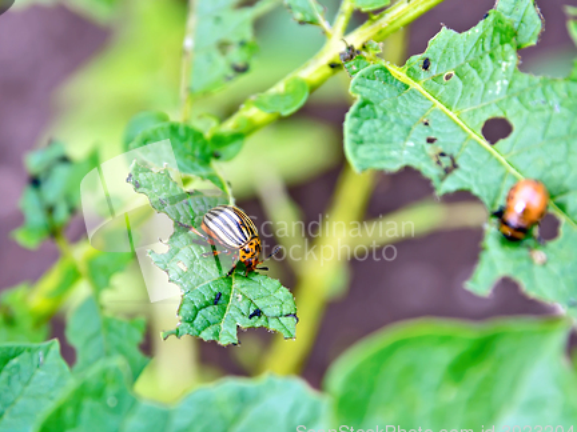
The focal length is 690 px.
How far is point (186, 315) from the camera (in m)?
0.087
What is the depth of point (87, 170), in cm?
12.6
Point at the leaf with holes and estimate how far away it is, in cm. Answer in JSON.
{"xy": [209, 274], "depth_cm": 9.3}
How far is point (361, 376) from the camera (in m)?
0.069
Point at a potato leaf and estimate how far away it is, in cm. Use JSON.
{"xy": [187, 418], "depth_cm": 7.3}
